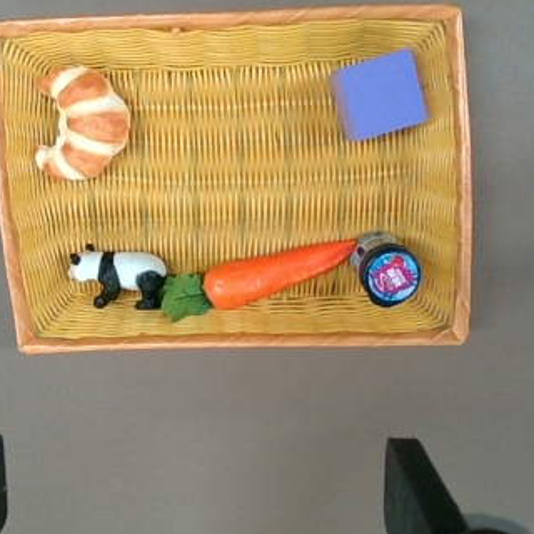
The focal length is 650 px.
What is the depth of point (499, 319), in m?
0.616
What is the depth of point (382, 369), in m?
0.626
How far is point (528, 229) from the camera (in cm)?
60.4
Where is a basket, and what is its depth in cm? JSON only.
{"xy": [236, 167], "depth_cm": 60.0}
